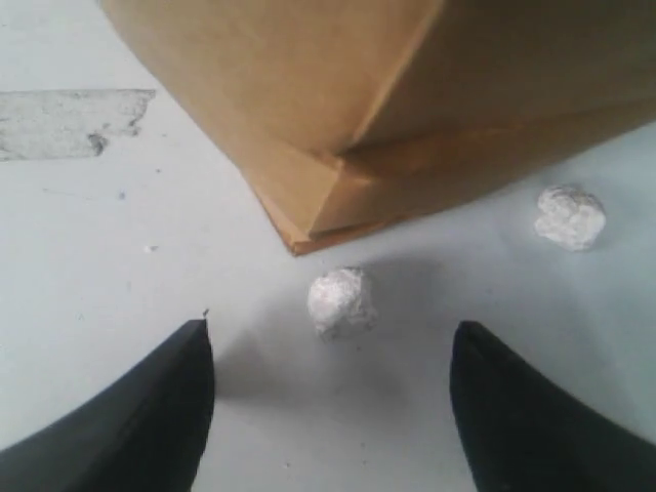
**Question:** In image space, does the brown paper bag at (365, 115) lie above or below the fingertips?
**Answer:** The brown paper bag at (365, 115) appears above the fingertips in the image.

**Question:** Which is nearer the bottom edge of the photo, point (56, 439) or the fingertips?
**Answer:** Point (56, 439) is closer to the bottom edge than the fingertips.

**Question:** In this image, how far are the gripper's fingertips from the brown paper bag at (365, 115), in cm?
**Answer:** Looks like 7.4 centimetres.

